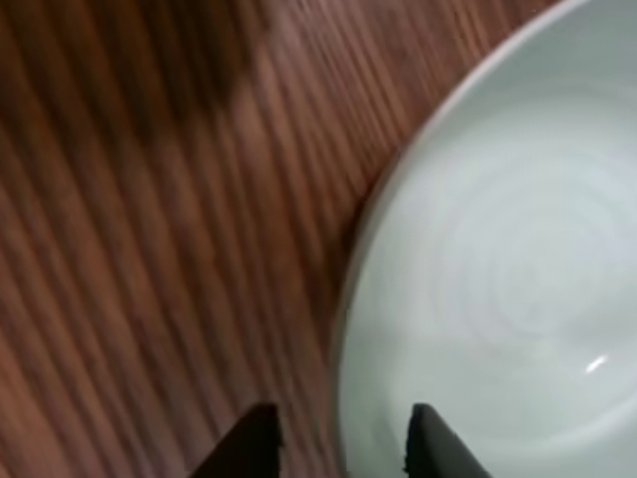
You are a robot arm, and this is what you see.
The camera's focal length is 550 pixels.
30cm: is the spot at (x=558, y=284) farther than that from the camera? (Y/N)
N.
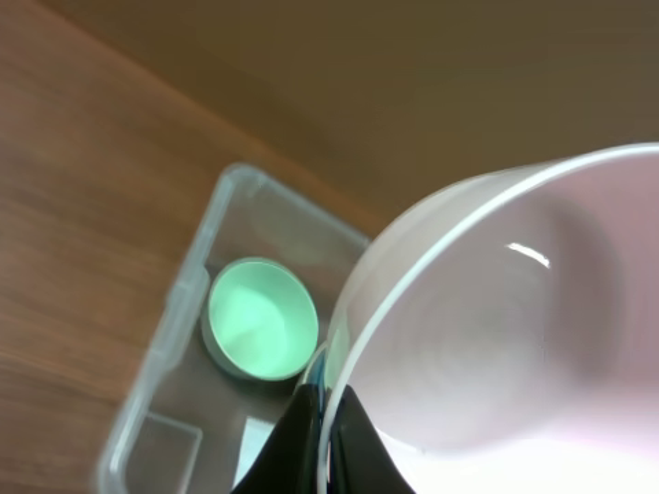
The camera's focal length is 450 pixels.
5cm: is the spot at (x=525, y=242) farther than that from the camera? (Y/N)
Y.
